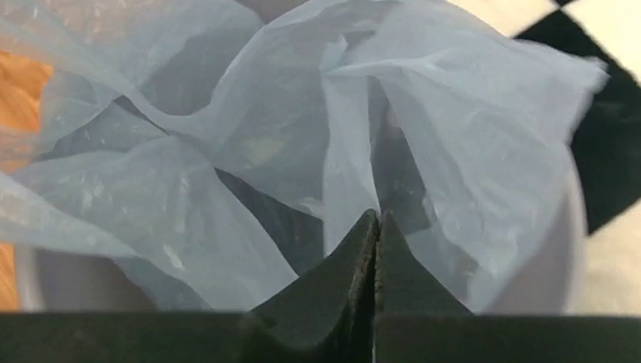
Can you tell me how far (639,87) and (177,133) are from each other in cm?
31.1

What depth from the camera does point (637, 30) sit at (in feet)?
1.183

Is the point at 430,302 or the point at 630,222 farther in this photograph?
the point at 630,222

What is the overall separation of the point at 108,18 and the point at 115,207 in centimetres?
7.2

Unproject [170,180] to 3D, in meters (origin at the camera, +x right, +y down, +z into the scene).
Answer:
(-0.058, -0.001, 0.224)

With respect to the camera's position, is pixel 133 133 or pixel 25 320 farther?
pixel 133 133

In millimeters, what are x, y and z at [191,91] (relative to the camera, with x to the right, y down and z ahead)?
(-54, -39, 241)

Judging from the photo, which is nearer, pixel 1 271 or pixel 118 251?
pixel 118 251

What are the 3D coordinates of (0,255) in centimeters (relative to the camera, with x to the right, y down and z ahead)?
(-25.8, 5.9, 48.5)

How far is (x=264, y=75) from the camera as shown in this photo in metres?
0.222

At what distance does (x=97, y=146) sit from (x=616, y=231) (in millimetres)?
330

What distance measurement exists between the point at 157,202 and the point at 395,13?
0.389ft

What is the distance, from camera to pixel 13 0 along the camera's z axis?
180 mm

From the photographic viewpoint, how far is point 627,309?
14.32 inches

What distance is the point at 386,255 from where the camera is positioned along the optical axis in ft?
0.353

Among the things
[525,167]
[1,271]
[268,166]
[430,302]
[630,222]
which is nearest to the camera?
[430,302]

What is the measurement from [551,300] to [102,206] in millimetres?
195

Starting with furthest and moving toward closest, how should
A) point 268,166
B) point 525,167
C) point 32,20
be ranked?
point 268,166, point 525,167, point 32,20

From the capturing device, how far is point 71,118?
21.4 centimetres

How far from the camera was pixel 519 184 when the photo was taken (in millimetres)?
218

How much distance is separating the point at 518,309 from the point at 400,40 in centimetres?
14.5

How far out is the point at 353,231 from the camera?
0.416 feet

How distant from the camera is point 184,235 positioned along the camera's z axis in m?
0.222
